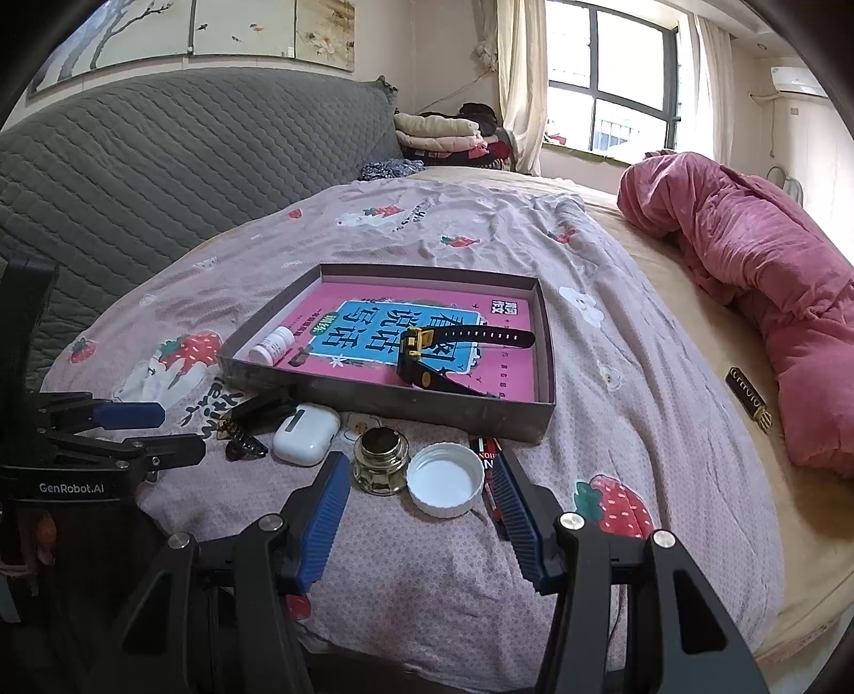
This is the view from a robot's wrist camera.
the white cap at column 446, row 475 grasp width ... 5 centimeters
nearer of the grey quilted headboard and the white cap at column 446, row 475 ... the white cap
